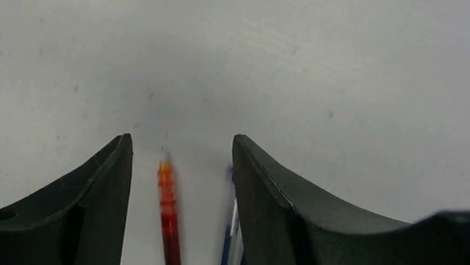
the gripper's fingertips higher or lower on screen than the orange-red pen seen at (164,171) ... Higher
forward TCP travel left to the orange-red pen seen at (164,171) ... 1.9 centimeters
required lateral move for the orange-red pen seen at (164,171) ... Left
